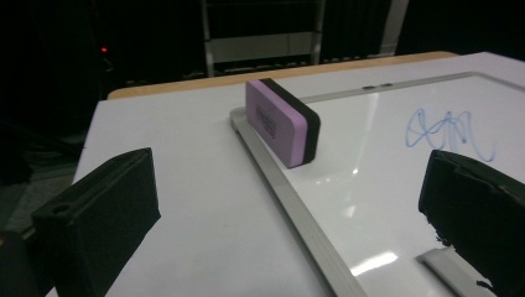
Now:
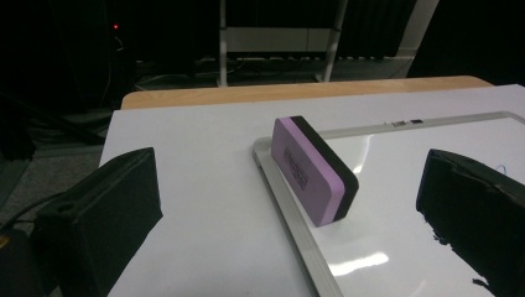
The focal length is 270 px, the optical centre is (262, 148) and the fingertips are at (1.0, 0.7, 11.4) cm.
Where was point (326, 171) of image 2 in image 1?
[289, 112]
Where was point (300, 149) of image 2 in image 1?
[267, 100]
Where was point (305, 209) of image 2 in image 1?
[277, 156]
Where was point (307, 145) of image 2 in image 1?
[273, 96]
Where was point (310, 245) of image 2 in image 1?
[281, 182]
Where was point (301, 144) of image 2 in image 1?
[268, 96]
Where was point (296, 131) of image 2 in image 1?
[264, 88]
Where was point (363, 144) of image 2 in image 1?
[335, 106]
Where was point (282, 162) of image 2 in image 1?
[255, 121]
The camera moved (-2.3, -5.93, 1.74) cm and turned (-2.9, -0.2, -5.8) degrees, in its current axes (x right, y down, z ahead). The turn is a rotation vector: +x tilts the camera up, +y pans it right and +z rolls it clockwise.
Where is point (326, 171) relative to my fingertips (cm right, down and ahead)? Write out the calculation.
In image 1: (289, 112)
Lens distortion: small
Corrected for the turn = (289, 112) rotated by (2.9, 0.2, 5.8) degrees = (294, 101)
Disparity in y = 101 - 171 = -70 px
Pixels from centre = 101 - 148 = -47 px
Depth = (focal length · move down - pixels from centre · move ahead) / disparity = (270 · (-5.93) - (-47) · 1.74) / (-70) = (-1601.1 - (-81.78)) / (-70) = -1519.32 / (-70) = 21.7 cm
Right of the camera = (x - centre x) · depth / focal length = (326 - 262) · 21.7 / 270 = 5.1 cm
Down from the camera = (y - centre y) · depth / focal length = (171 - 148) · 21.7 / 270 = 1.8 cm
Offset = (right, down, depth) - fingertips = (5.1, 1.8, 21.7) - (1.0, 0.7, 11.4) = (4.1, 1.1, 10.3) cm
Would closing now pinch that exact spot? no
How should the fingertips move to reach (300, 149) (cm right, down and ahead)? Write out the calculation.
In image 1: (267, 100)
Lens distortion: small
Corrected for the turn = (267, 100) rotated by (2.9, 0.2, 5.8) degrees = (274, 87)
Disparity in y = 87 - 149 = -62 px
Pixels from centre = 87 - 148 = -61 px
Depth = (focal length · move down - pixels from centre · move ahead) / disparity = (270 · (-5.93) - (-61) · 1.74) / (-62) = (-1601.1 - (-106.14)) / (-62) = -1494.96 / (-62) = 24.1 cm
Right of the camera = (x - centre x) · depth / focal length = (300 - 262) · 24.1 / 270 = 3.4 cm
Down from the camera = (y - centre y) · depth / focal length = (149 - 148) · 24.1 / 270 = 0.1 cm
Offset = (right, down, depth) - fingertips = (3.4, 0.1, 24.1) - (1.0, 0.7, 11.4) = (2.4, -0.6, 12.7) cm
Would closing now pinch that exact spot? no
